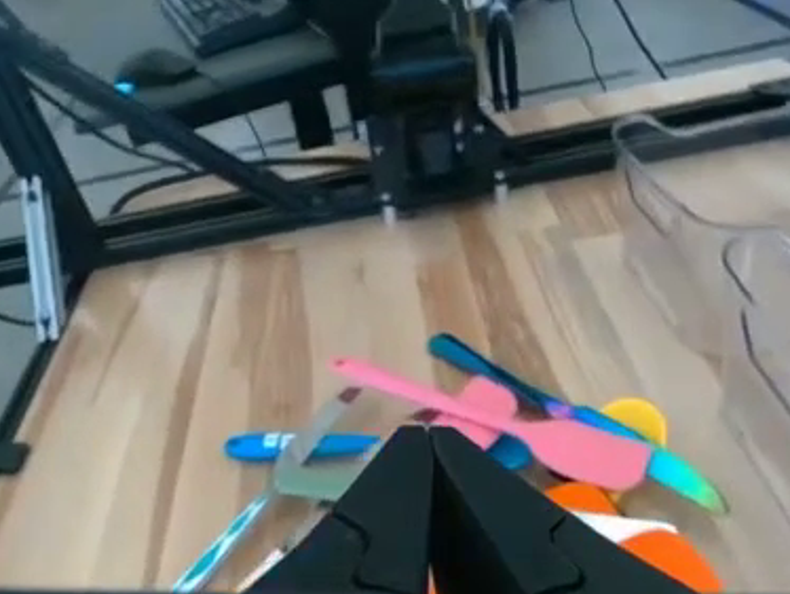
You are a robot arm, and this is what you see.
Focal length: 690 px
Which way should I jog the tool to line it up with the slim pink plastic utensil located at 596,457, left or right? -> right
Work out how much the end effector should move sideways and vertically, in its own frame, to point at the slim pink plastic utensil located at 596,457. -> 117 millimetres to the right, 140 millimetres down
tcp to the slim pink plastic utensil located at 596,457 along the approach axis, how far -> 236 millimetres
